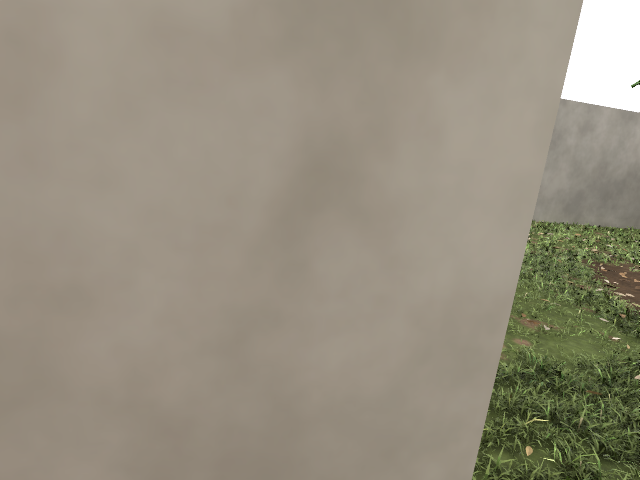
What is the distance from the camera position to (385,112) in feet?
1.77

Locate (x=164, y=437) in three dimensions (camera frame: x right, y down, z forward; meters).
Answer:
(-0.217, 0.275, 0.573)

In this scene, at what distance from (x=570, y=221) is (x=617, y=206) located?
96.9 cm

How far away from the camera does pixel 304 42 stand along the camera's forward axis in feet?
1.62

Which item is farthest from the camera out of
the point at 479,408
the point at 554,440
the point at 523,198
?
the point at 554,440

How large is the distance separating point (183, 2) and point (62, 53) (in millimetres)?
138

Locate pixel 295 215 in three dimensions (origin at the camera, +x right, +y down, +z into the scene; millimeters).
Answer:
(-32, -32, 543)

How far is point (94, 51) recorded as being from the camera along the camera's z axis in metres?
0.44

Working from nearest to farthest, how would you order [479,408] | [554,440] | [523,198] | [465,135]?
[465,135] < [523,198] < [479,408] < [554,440]

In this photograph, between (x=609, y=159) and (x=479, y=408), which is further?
(x=609, y=159)

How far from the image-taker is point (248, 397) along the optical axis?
0.59m

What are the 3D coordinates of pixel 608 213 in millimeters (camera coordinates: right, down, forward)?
(4914, -451, 6999)

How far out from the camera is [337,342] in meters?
0.61

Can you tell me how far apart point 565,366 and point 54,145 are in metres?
2.01

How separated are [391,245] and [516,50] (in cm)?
31.8

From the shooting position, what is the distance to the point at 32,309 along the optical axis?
487 mm

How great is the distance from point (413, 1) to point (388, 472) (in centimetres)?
71.6

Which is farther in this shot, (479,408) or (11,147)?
(479,408)

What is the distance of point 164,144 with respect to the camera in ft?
1.57

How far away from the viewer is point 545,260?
3.67m

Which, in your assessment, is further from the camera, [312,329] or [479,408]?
[479,408]

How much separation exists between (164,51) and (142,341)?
0.35 meters

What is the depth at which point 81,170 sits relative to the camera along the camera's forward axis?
1.524 feet
